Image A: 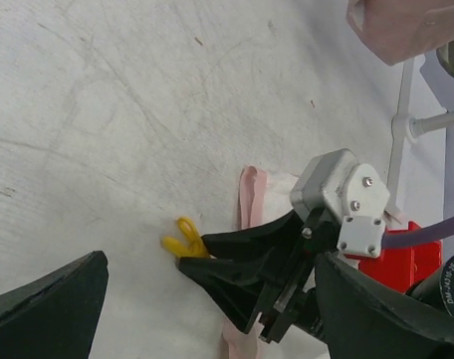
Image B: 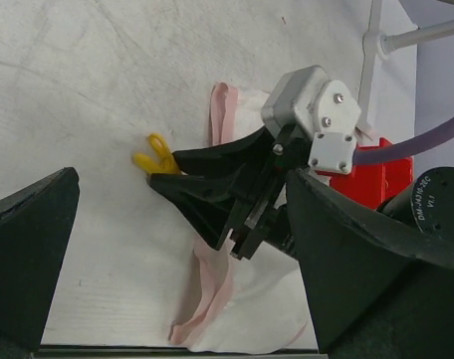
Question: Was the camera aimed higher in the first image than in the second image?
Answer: yes

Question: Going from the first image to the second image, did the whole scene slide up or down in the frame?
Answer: up

